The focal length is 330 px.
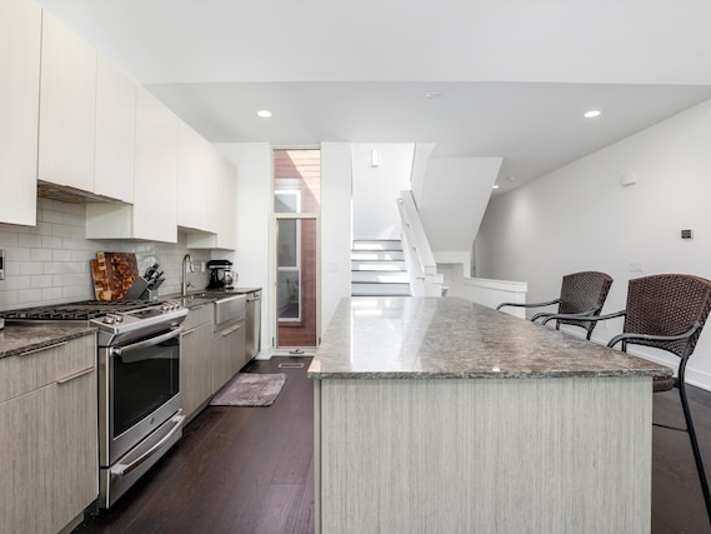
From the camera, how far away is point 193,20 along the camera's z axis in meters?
2.31

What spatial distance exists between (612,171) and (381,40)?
11.9 feet

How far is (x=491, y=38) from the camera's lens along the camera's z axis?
2.44 metres

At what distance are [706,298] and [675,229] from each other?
2734mm

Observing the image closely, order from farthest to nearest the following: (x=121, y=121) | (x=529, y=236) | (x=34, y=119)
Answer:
(x=529, y=236), (x=121, y=121), (x=34, y=119)

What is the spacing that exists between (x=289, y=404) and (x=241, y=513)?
1.18 m

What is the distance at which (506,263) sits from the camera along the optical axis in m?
6.91

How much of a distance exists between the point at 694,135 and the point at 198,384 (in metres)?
5.02

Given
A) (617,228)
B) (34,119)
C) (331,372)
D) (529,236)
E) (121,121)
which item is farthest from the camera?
(529,236)

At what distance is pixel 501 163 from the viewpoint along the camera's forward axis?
4855 millimetres

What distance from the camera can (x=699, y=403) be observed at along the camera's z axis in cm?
273

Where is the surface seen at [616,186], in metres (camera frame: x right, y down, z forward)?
(3.31, -1.01, 4.19)

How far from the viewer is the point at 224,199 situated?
3713 millimetres

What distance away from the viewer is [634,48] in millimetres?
2468

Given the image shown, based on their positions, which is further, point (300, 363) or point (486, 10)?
point (300, 363)

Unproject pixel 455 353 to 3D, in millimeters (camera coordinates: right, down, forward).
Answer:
(302, 260, 996)

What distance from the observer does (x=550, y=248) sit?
5.49 m

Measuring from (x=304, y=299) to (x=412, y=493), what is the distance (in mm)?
3485

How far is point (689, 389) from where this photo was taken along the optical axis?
3051mm

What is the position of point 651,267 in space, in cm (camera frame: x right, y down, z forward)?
(334, 0, 373)

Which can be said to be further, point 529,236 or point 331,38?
point 529,236

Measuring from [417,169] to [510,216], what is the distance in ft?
9.05
